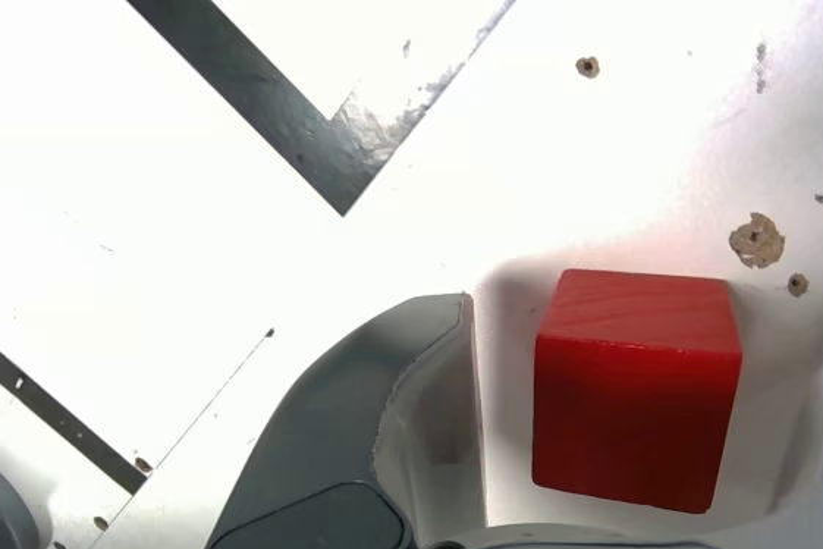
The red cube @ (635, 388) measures four centimetres across.
